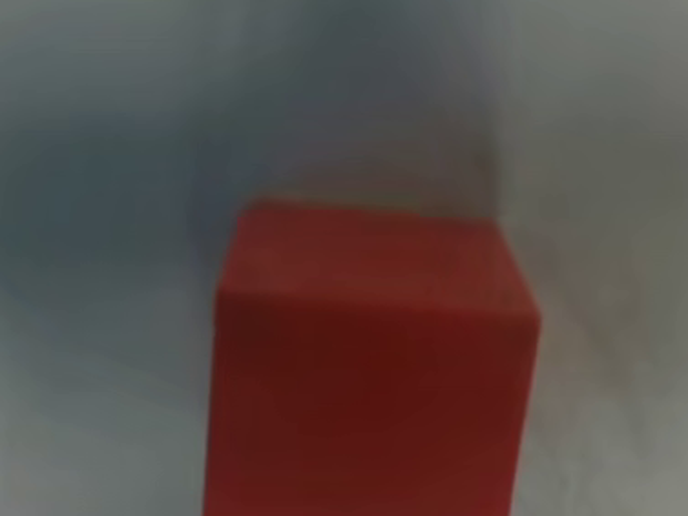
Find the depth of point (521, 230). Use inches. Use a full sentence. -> Point (521, 230) appears at a camera distance of 8.6 inches.
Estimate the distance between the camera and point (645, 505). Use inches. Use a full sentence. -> The distance between the camera and point (645, 505) comes out to 9.4 inches.
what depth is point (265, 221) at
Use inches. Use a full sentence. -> Point (265, 221) appears at a camera distance of 7.9 inches.
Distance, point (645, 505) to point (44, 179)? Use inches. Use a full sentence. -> The distance from point (645, 505) to point (44, 179) is 5.6 inches.
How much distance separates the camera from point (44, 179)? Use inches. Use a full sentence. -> In camera coordinates, point (44, 179) has a depth of 8.4 inches.
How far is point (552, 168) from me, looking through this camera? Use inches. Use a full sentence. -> The estimated depth of point (552, 168) from the camera is 8.4 inches.
